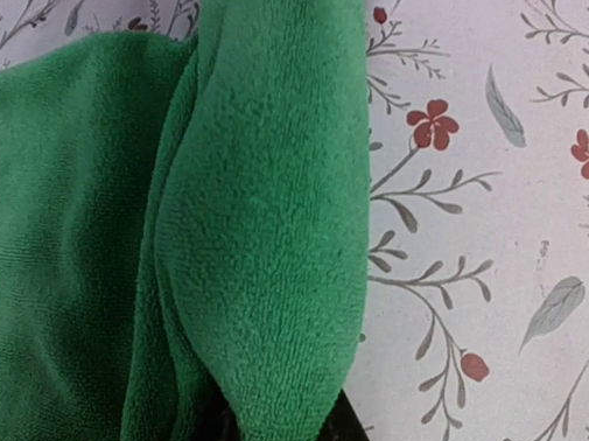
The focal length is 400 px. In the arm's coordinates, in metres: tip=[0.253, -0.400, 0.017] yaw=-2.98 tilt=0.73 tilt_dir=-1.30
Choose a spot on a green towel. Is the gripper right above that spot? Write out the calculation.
Green towel: pixel (142, 211)
Where the gripper would land: (284, 379)
Gap right in the image: about -0.039 m
Gap up in the image: about 0.048 m
Image right, in the arm's axes = (cos(yaw), sin(yaw)) = (cos(-2.98), sin(-2.98)) = (-0.987, -0.161)
Image up, in the arm's axes = (-sin(yaw), cos(yaw)) = (0.161, -0.987)
Move = gap right * image right + gap up * image up = -0.039 * (-0.987, -0.161) + 0.048 * (0.161, -0.987) = (0.046, -0.041) m
New position = tip + move = (0.253, -0.400) + (0.046, -0.041) = (0.299, -0.441) m
Distance to move = sqrt(0.046^2 + (-0.041)^2) = 0.062 m
Lined up (within 0.02 m)? 0.062 >= 0.02, so no
